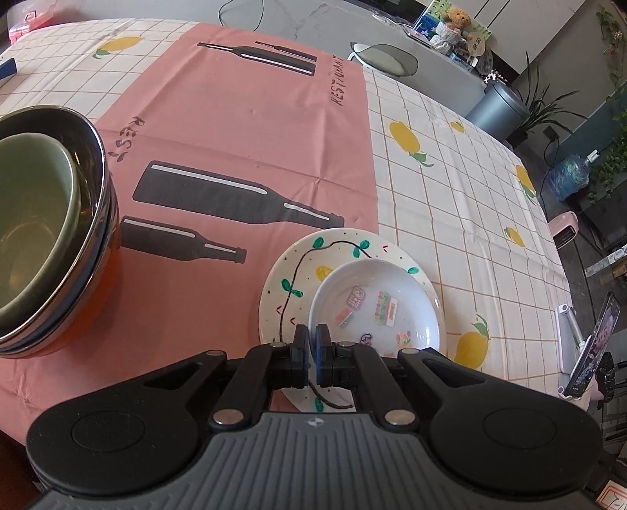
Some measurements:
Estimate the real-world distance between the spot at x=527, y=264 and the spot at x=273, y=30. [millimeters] ~1393 millimeters
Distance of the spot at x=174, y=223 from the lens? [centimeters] ~19.3 centimeters
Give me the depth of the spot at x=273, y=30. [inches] ~41.3 inches
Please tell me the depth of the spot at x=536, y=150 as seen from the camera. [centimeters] ~168.6 centimeters
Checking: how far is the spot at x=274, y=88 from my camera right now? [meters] ~0.300 meters
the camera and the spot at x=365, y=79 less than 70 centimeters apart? Yes
